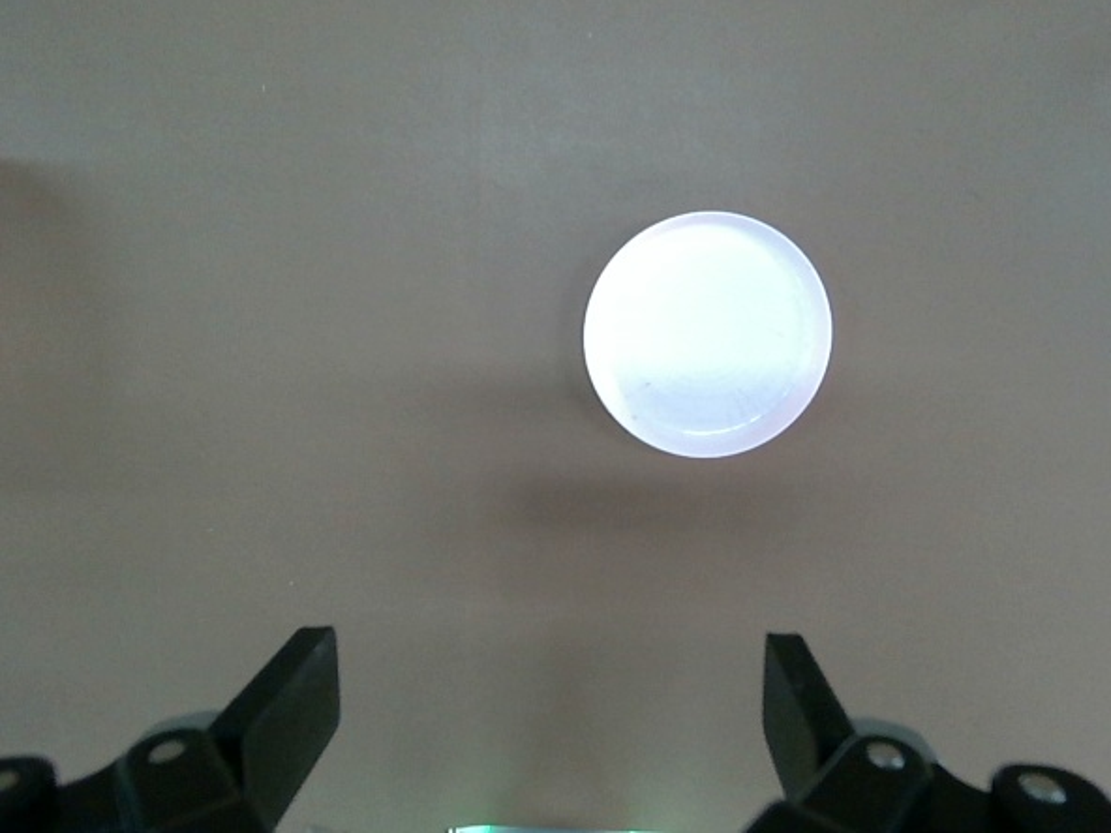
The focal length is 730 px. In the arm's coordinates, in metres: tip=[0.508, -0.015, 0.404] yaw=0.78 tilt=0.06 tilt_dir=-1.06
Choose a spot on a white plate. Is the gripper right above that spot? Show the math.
White plate: at (706, 321)
Where the gripper would land: (593, 377)
Gap right in the image ≈ 0.085 m
Gap up in the image ≈ 0.041 m
Image right, in the arm's axes = (cos(yaw), sin(yaw)) = (cos(0.78), sin(0.78)) = (0.711, 0.703)
Image up, in the arm's axes = (-sin(yaw), cos(yaw)) = (-0.703, 0.711)
Move = gap right × image right + gap up × image up = 0.085 × (0.711, 0.703) + 0.041 × (-0.703, 0.711) = (0.032, 0.089) m
New position = tip + move = (0.508, -0.015) + (0.032, 0.089) = (0.540, 0.074) m
Distance to move = √(0.032² + 0.089²) = 0.095 m
Lined up (within 0.02 m)? 0.095 ≥ 0.02, so no
